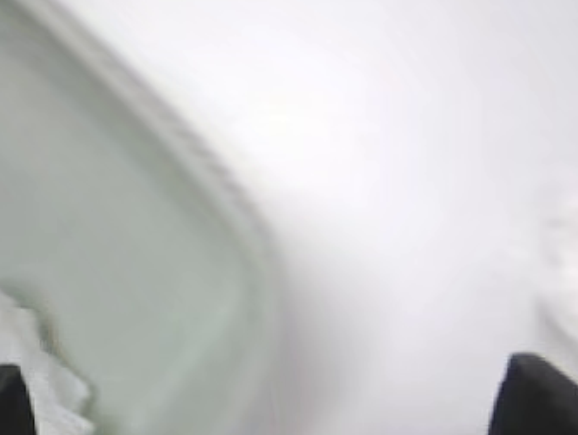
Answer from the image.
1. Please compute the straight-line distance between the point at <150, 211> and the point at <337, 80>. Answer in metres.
In the real scene, the point at <150, 211> and the point at <337, 80> are separated by 0.080 m, point to point.
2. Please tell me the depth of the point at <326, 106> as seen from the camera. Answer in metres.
The point at <326, 106> is at a depth of 0.296 m.
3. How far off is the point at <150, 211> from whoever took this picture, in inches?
The depth of the point at <150, 211> is 11.8 in.
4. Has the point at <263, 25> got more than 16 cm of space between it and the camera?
yes
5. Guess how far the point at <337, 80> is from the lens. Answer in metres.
The point at <337, 80> appears at a camera distance of 0.296 m.
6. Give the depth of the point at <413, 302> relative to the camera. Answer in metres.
In this image, the depth of the point at <413, 302> is roughly 0.288 m.
